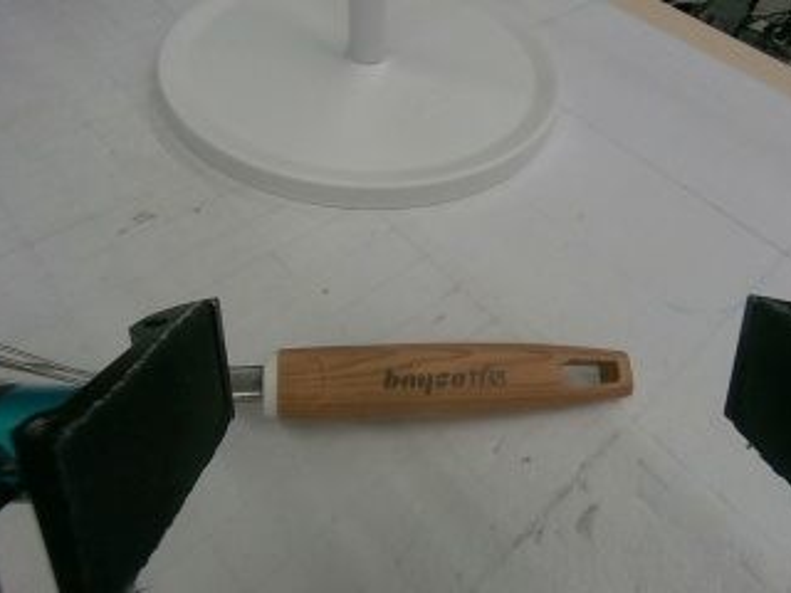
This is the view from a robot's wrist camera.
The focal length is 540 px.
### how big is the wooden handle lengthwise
119 millimeters

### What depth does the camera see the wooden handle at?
164 millimeters

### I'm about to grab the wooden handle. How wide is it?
22 millimeters

